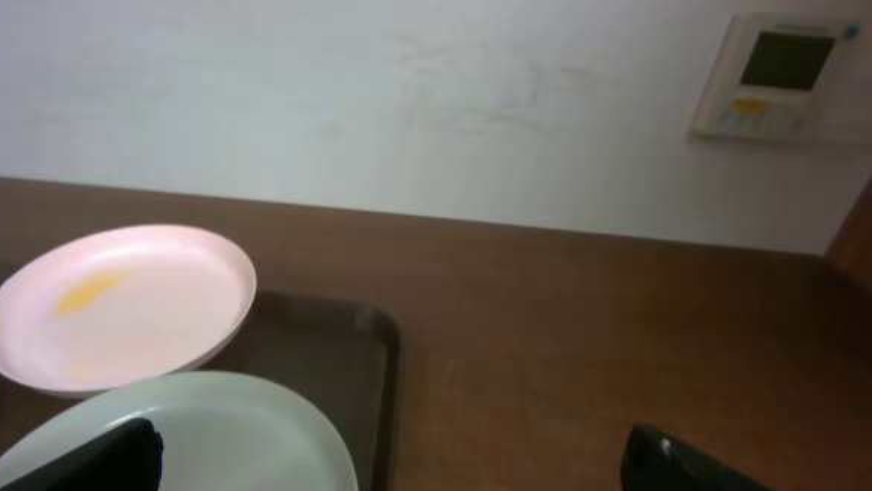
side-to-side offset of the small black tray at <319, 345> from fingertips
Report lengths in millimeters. left by 56 millimeters
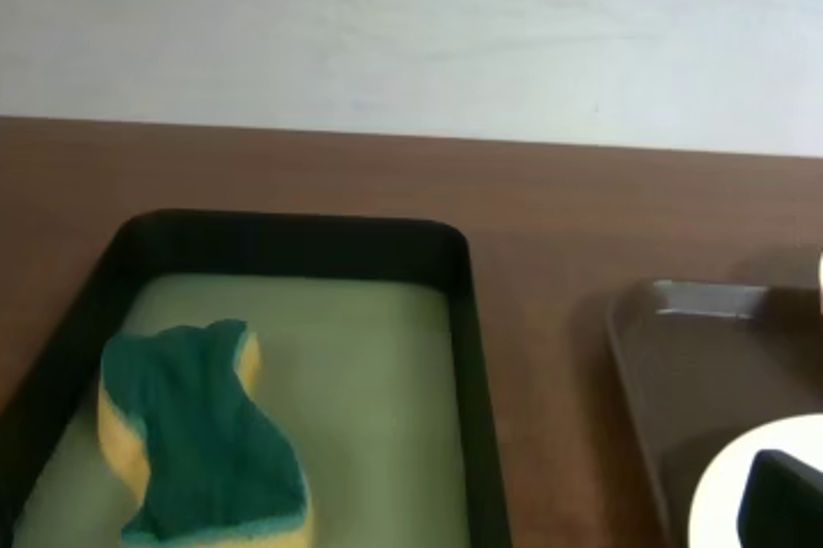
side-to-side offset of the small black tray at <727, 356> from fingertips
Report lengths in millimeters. right by 182 millimeters
